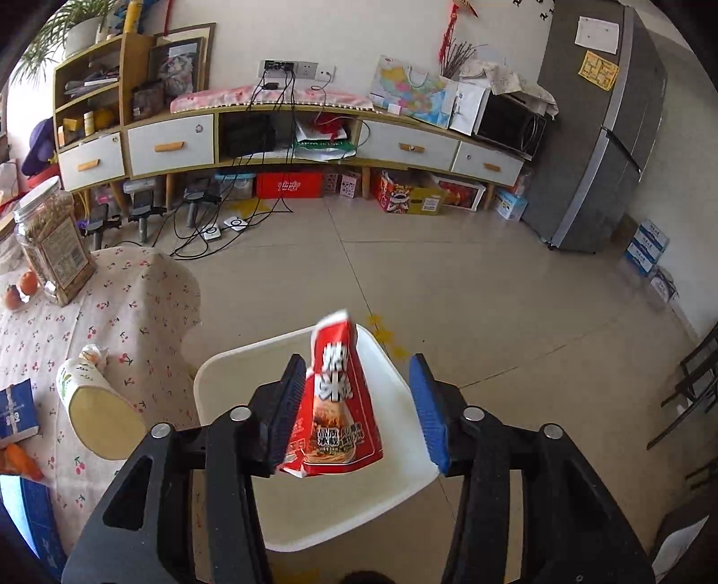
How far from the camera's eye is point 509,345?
28.90 inches

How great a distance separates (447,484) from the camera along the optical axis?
1.414 ft

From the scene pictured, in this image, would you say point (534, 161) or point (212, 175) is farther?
point (534, 161)

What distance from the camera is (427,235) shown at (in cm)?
108.9

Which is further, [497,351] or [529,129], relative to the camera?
[529,129]

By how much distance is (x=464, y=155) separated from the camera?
3.696 ft

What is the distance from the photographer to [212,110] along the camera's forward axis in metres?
0.714

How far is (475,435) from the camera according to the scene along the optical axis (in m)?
0.065

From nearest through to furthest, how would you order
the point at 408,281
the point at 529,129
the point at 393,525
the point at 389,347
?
the point at 393,525 < the point at 389,347 < the point at 408,281 < the point at 529,129

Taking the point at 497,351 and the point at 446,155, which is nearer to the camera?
the point at 497,351

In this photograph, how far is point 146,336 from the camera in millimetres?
232

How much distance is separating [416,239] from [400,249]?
4.67 inches

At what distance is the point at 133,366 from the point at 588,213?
1.856 m

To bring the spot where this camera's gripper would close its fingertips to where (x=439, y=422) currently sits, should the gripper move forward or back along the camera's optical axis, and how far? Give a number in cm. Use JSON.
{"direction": "back", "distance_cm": 5.7}

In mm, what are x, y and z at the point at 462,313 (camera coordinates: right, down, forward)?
(313, 61, 798)

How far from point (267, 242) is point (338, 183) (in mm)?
498

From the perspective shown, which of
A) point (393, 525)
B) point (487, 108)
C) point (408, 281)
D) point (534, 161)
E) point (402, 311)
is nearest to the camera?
point (393, 525)

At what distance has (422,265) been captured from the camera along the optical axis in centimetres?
93.4

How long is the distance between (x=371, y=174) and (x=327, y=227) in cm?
37.5

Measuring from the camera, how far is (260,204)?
3.390 feet

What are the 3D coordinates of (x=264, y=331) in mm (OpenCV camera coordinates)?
(-227, 89, 629)

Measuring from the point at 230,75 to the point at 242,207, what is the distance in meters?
0.633

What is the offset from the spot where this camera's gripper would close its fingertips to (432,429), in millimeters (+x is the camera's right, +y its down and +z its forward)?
(22, 6, -52)

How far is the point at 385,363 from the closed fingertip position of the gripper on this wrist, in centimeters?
19.3

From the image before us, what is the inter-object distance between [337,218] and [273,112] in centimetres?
51.3

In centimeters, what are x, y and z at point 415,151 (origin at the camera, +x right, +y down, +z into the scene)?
(24.3, -61.3, 107.0)

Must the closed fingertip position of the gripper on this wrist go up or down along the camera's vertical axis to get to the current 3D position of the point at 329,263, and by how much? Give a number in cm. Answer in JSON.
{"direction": "up", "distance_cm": 12.8}
